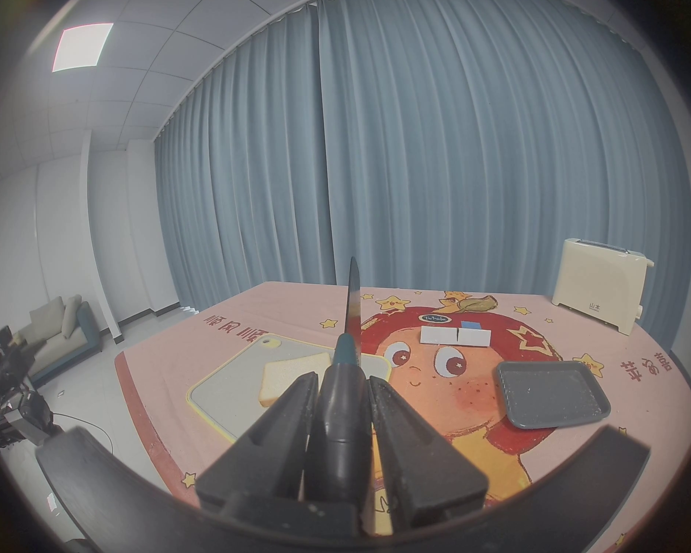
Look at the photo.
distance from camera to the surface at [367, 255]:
42.0 inches
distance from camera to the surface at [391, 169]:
36.2 inches
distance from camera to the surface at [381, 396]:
2.7 inches
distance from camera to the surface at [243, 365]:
10.8 inches
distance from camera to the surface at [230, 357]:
11.7 inches
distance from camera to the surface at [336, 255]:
43.5 inches
